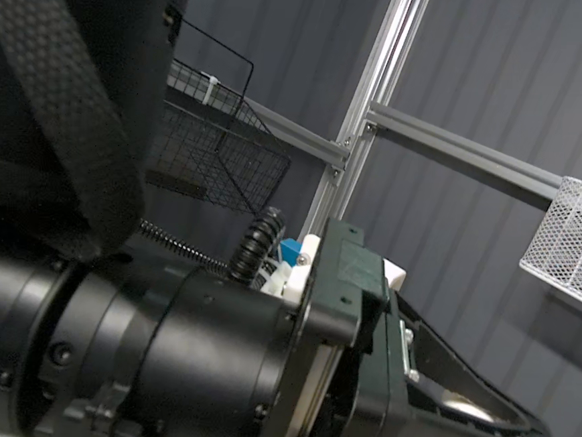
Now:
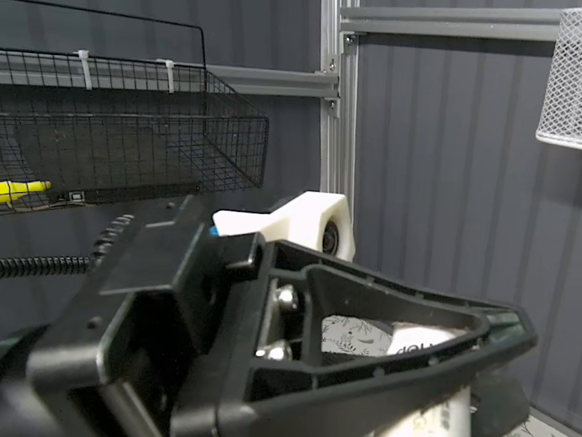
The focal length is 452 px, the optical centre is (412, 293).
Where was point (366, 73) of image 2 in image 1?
[374, 160]
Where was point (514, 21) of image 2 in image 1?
[517, 170]
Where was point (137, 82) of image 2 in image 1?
[177, 82]
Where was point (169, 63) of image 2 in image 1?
[212, 79]
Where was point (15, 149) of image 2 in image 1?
hidden
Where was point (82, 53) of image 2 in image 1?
hidden
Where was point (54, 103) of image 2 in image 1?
hidden
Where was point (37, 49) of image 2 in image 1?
hidden
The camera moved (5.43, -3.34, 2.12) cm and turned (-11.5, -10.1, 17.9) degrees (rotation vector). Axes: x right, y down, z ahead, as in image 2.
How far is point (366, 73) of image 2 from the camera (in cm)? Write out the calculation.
In image 1: (374, 160)
Lens distortion: small, but non-square pixels can throw off triangulation
Depth ≈ 74.7 cm
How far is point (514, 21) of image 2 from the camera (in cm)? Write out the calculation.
In image 1: (517, 170)
Lens distortion: small, but non-square pixels can throw off triangulation
Depth ≈ 53.4 cm
